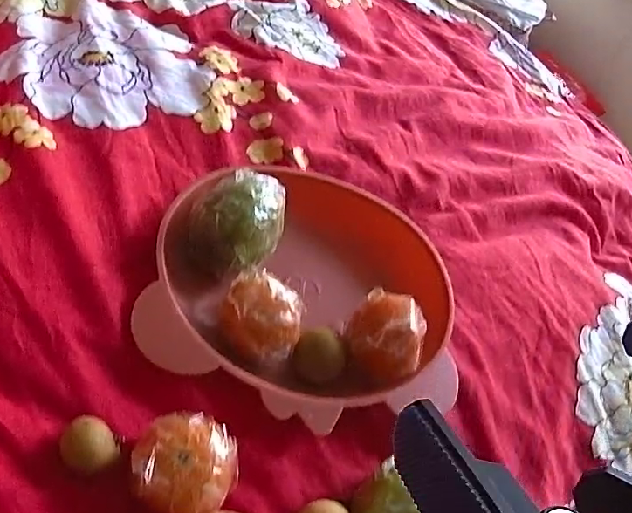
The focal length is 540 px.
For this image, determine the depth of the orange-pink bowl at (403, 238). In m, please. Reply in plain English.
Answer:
0.309 metres from the camera.
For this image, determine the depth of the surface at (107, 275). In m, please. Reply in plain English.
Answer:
0.230 metres from the camera.
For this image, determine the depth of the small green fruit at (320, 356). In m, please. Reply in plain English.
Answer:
0.243 metres from the camera.
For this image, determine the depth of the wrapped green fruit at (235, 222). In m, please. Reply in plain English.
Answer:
0.246 metres from the camera.
